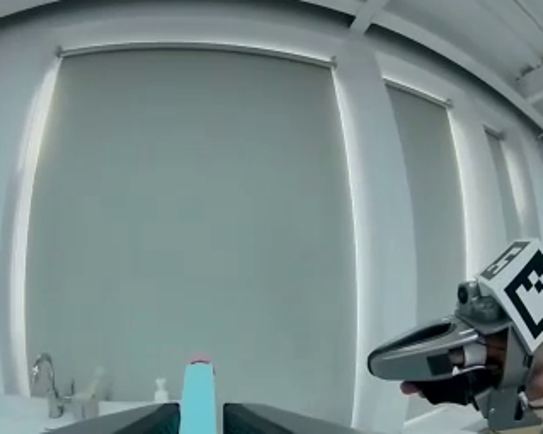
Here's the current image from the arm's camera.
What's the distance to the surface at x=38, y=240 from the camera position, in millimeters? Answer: 822 millimeters
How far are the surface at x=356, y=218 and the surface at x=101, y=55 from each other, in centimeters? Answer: 162.7 centimeters
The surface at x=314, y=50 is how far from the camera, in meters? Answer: 1.533 meters
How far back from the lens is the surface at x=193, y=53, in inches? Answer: 52.8 inches
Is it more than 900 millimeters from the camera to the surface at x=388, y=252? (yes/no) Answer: yes
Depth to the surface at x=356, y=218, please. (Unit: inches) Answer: 52.7 inches
